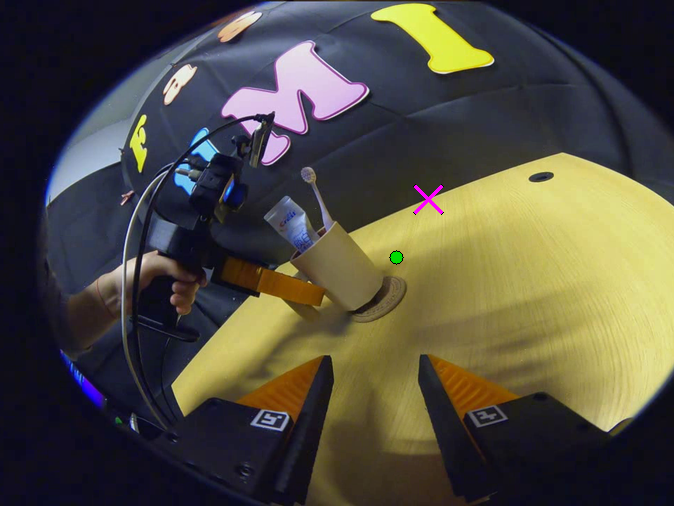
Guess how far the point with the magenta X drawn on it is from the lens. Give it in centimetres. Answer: about 52.4 cm
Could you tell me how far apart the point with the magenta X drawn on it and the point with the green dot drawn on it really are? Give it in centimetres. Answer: about 26.9 cm
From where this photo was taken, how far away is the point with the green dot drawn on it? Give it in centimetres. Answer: about 35.9 cm
